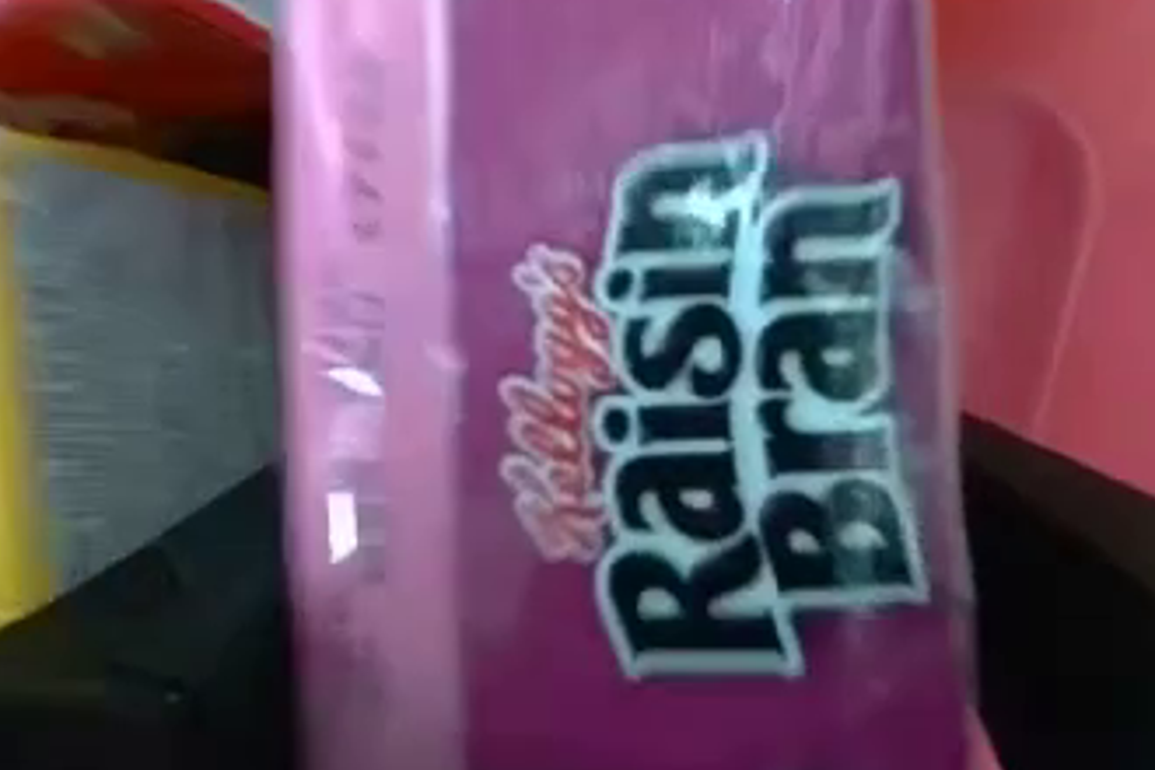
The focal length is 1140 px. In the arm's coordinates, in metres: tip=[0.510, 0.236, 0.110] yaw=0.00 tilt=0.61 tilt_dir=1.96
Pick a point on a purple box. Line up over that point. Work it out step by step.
Purple box: at (638, 313)
Going straight down, the gripper lands at: (667, 449)
Gap right in the image ≈ 0.007 m (measured in the arm's xy plane; from this camera angle, the point appears left of the landing spot)
Gap up in the image ≈ 0.007 m
Image right, in the arm's axes = (cos(yaw), sin(yaw)) = (cos(0.00), sin(0.00)) = (1.000, 0.000)
Image up, in the arm's axes = (-sin(yaw), cos(yaw)) = (0.000, 1.000)
Move = gap right · image right + gap up · image up = 0.007 · (1.000, 0.000) + 0.007 · (0.000, 1.000) = (0.007, 0.007) m
Goal = tip + move = (0.510, 0.236) + (0.007, 0.007) = (0.517, 0.243) m
Length of the move = √(0.007² + 0.007²) = 0.010 m
Lined up before the move (within 0.02 m)? 0.010 < 0.02, so yes
